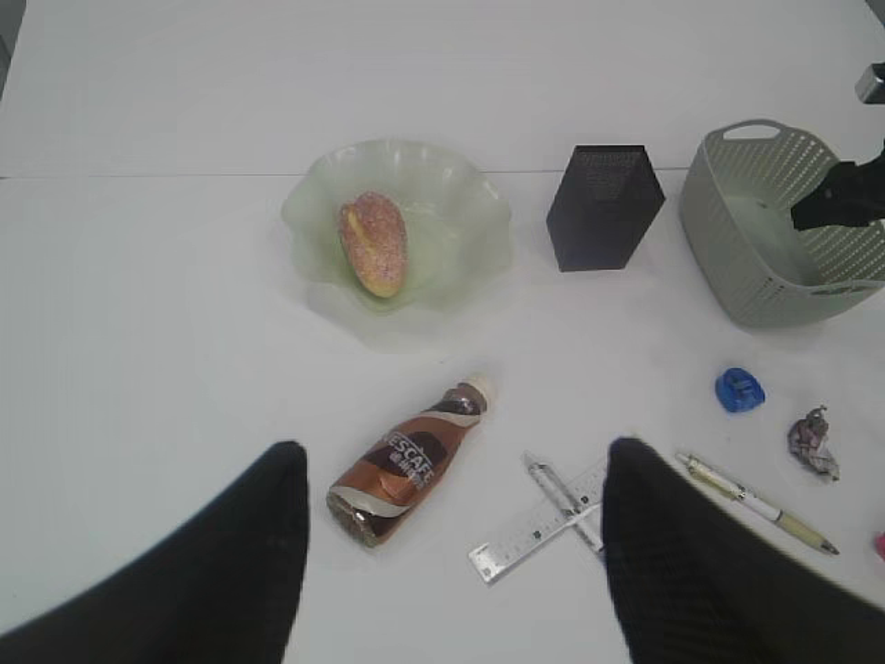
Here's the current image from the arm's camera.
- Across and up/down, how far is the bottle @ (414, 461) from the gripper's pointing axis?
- 2.7 cm left, then 21.9 cm down
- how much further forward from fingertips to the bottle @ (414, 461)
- ~33.8 cm
